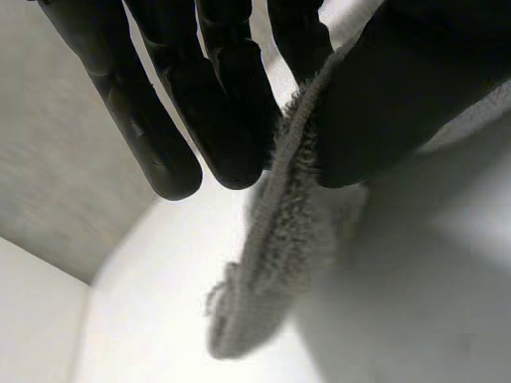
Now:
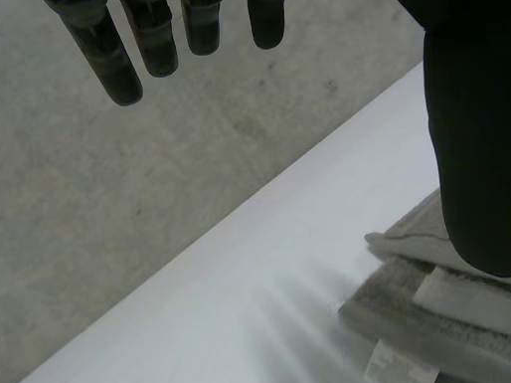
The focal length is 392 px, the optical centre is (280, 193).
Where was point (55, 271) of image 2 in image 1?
[110, 157]
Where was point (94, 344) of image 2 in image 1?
[166, 215]
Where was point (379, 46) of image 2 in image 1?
out of view
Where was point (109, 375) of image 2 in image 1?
[192, 228]
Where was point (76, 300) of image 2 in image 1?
[136, 183]
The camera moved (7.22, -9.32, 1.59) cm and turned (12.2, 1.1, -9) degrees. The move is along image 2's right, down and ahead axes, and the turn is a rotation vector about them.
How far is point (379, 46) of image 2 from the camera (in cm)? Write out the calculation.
Match in image 1: out of view, so can't triangulate
Depth by eye: about 77.8 cm
